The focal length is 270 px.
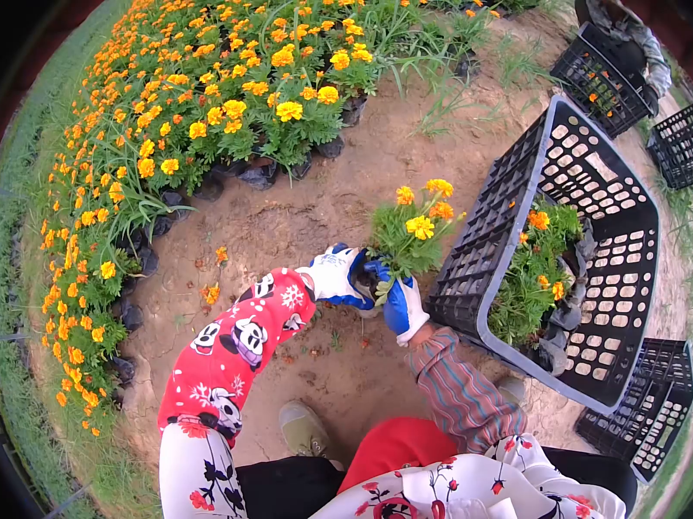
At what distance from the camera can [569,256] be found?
0.434 metres

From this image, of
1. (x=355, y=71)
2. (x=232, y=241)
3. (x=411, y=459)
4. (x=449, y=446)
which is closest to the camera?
(x=411, y=459)

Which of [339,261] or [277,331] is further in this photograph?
[339,261]

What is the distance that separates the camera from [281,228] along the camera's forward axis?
564 millimetres

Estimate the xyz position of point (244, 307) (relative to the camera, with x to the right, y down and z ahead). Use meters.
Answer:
(-0.128, 0.058, 0.312)

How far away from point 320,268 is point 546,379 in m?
0.346

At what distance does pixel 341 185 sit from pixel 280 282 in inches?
11.47

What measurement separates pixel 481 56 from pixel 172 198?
98.8 cm

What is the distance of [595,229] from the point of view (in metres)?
0.442

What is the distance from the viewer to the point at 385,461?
1.005 ft

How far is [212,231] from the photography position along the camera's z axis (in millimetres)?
569

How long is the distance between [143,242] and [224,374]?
1.687 feet

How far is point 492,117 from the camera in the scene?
55.0cm

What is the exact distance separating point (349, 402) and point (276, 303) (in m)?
0.311

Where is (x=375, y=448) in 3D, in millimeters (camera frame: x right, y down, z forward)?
(40, 293, 334)

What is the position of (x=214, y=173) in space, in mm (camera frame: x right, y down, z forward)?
(-301, -196, 528)

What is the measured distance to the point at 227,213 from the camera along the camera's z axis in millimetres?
568

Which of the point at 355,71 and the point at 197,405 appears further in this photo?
the point at 355,71

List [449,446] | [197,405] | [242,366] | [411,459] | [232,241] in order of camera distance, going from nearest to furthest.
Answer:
1. [197,405]
2. [242,366]
3. [411,459]
4. [449,446]
5. [232,241]

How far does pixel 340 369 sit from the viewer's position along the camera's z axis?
1.648 ft

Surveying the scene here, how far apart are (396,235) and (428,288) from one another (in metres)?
0.202

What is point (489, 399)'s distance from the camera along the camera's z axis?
0.279m

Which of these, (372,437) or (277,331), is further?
(372,437)
